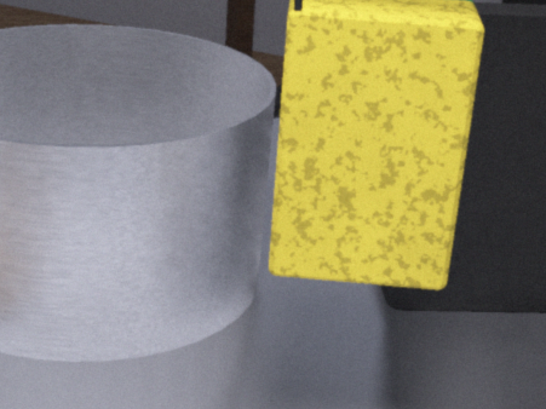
[request] Tell me which of the pot at <65, 209> and the sponge at <373, 134> sits nearer to the lens.
[reply] The sponge.
[request] Camera distance of the point at <73, 240>?
[reply] Roughly 56.7 centimetres.
[request] What is the depth value of the point at <183, 328>?
[reply] Roughly 61.1 centimetres.
[request] Length of the straight line joining the sponge at <373, 134> and the point at <226, 82>?
[reply] Roughly 28.2 centimetres.
[request] Find which of the point at <256, 195> and the point at <446, 51> lies farther from the camera.
[reply] The point at <256, 195>.
[request] From the camera, how far is the point at <522, 153>?
[reply] Roughly 58.2 centimetres.
[request] Is the point at <226, 82> in front of the point at <199, 150>, as seen from the camera?
[reply] Nope.
[request] Can you estimate how far the point at <522, 153> is from the pot at <65, 209>?
[reply] Roughly 21.8 centimetres.
